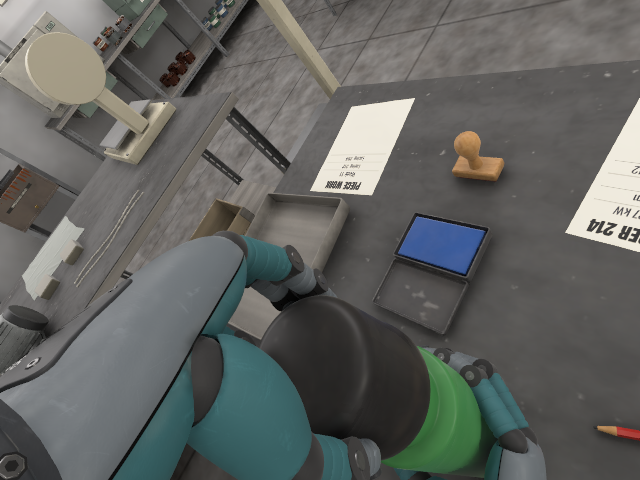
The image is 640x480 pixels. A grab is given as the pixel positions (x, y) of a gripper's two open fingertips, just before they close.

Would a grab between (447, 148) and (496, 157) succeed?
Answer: Yes

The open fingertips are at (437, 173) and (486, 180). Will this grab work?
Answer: No

